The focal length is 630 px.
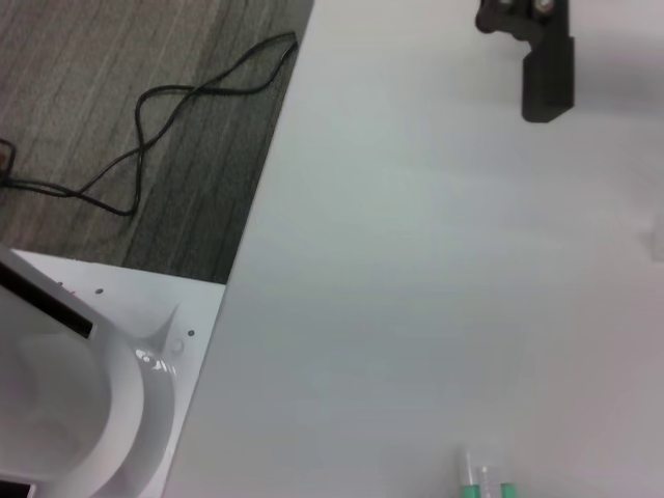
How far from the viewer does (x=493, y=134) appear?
0.819ft

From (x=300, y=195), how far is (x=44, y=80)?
115.8 cm

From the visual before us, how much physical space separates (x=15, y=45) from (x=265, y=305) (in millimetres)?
1284

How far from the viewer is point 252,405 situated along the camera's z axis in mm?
217

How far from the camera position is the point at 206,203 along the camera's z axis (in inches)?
41.89

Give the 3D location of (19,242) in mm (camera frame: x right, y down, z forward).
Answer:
(-541, -14, 1074)

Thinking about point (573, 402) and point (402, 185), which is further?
point (402, 185)

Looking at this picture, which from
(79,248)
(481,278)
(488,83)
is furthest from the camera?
(79,248)

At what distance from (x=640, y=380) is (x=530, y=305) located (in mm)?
41

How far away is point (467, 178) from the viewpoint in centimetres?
24.3

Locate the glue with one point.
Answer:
[479, 483]

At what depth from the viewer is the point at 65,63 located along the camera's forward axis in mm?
1232

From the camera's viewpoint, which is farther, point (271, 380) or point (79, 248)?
point (79, 248)

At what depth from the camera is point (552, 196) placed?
0.772ft

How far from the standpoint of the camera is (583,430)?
0.660 feet

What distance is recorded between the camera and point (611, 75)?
254 millimetres

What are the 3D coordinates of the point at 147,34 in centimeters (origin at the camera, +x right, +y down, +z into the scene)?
(-37.4, -42.2, 123.9)

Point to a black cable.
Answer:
(195, 91)

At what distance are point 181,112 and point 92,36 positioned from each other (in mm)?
282
